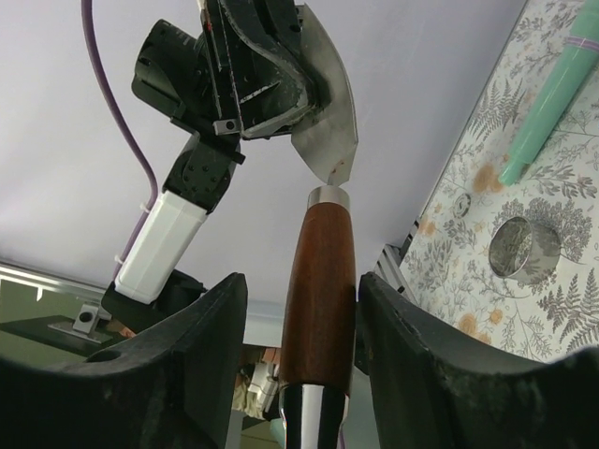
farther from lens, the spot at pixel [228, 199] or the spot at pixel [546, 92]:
the spot at pixel [228, 199]
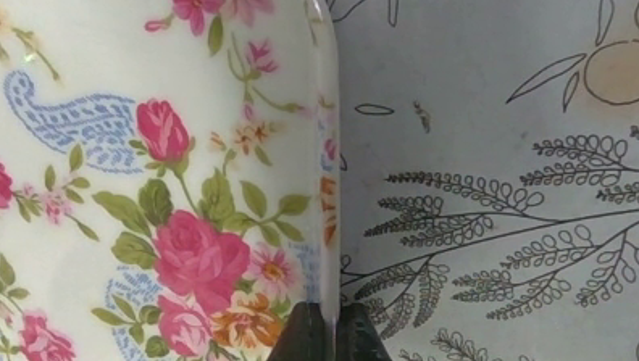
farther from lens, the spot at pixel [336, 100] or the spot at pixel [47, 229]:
the spot at pixel [47, 229]
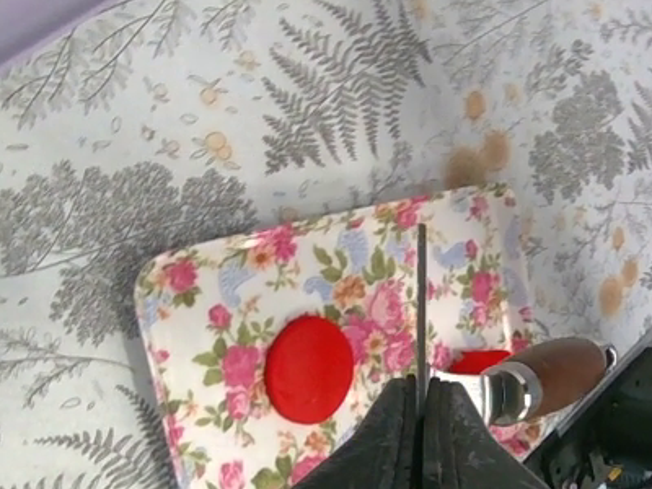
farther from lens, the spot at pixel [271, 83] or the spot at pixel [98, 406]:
the spot at pixel [271, 83]
